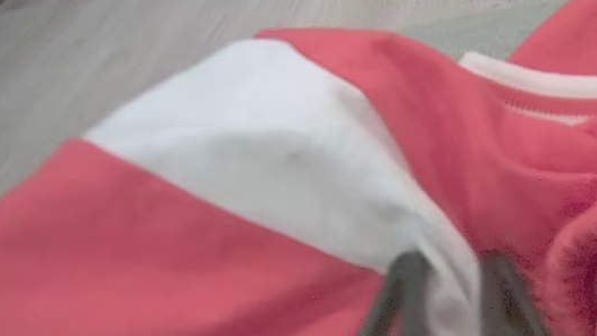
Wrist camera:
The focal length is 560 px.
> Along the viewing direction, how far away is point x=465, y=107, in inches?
4.0 inches.
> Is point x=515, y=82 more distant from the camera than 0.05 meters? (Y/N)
Y.
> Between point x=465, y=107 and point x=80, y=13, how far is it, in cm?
167.2 centimeters.
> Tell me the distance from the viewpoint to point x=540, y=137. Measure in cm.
9.1 centimeters.
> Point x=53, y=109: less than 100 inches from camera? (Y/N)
Y.
